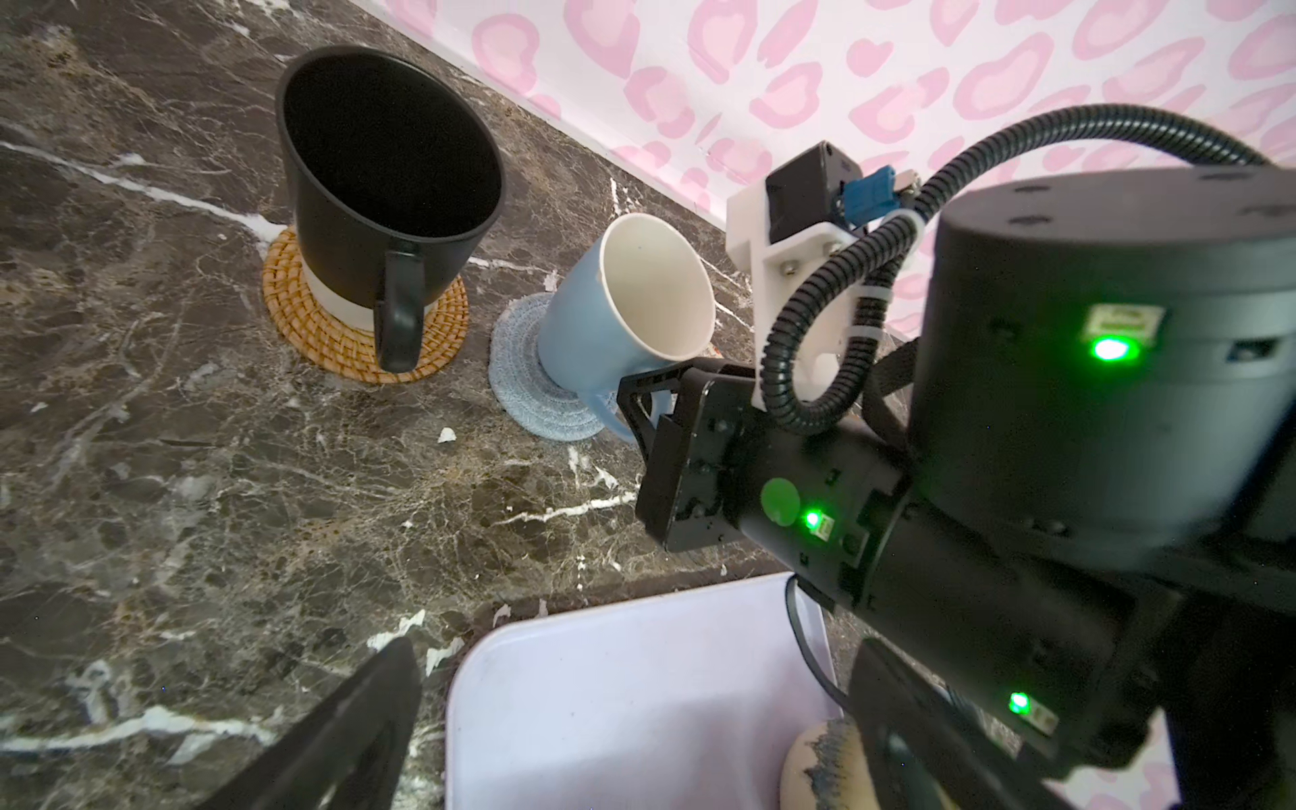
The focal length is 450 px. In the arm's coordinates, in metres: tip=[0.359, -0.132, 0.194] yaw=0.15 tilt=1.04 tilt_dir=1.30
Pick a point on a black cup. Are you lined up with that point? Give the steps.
Black cup: pixel (371, 229)
Going straight down, the gripper lands at: (420, 647)
Offset right in the picture ~ -0.066 m
Offset up in the picture ~ 0.137 m
Picture right, in the arm's axes = (cos(yaw), sin(yaw)) = (cos(0.15), sin(0.15)) = (0.989, 0.149)
Picture up, in the arm's axes = (-sin(yaw), cos(yaw)) = (-0.149, 0.989)
Move = offset right * picture right + offset up * picture up = -0.066 * (0.989, 0.149) + 0.137 * (-0.149, 0.989) = (-0.086, 0.126) m
Target = tip + move = (0.359, -0.132) + (-0.086, 0.126) = (0.273, -0.006) m
Length of the move = sqrt((-0.086)**2 + 0.126**2) = 0.153 m
Lined up (within 0.02 m)? 0.153 >= 0.02, so no
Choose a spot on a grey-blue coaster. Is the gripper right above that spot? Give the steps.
Grey-blue coaster: pixel (547, 409)
Going straight down, the gripper lands at: (420, 647)
Offset right in the picture ~ 0.056 m
Offset up in the picture ~ 0.135 m
Picture right, in the arm's axes = (cos(yaw), sin(yaw)) = (cos(0.15), sin(0.15)) = (0.989, 0.149)
Picture up, in the arm's axes = (-sin(yaw), cos(yaw)) = (-0.149, 0.989)
Move = offset right * picture right + offset up * picture up = 0.056 * (0.989, 0.149) + 0.135 * (-0.149, 0.989) = (0.035, 0.142) m
Target = tip + move = (0.359, -0.132) + (0.035, 0.142) = (0.394, 0.010) m
Length of the move = sqrt(0.035**2 + 0.142**2) = 0.146 m
Lined up (within 0.02 m)? 0.146 >= 0.02, so no
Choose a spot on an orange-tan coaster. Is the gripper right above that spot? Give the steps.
Orange-tan coaster: pixel (335, 347)
Going straight down, the gripper lands at: (420, 647)
Offset right in the picture ~ -0.070 m
Offset up in the picture ~ 0.138 m
Picture right, in the arm's axes = (cos(yaw), sin(yaw)) = (cos(0.15), sin(0.15)) = (0.989, 0.149)
Picture up, in the arm's axes = (-sin(yaw), cos(yaw)) = (-0.149, 0.989)
Move = offset right * picture right + offset up * picture up = -0.070 * (0.989, 0.149) + 0.138 * (-0.149, 0.989) = (-0.090, 0.126) m
Target = tip + move = (0.359, -0.132) + (-0.090, 0.126) = (0.269, -0.006) m
Length of the move = sqrt((-0.090)**2 + 0.126**2) = 0.155 m
Lined up (within 0.02 m)? 0.155 >= 0.02, so no
